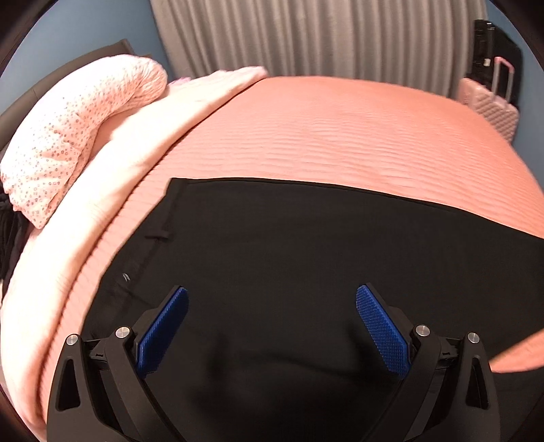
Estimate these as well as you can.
Query: The bed seen at (340,129) further away than the spot at pixel (220,56)? Yes or no?
Result: No.
Query: Which of the spot at pixel (138,357) and the spot at pixel (354,244) is at the greater distance from the camera?
Result: spot at pixel (354,244)
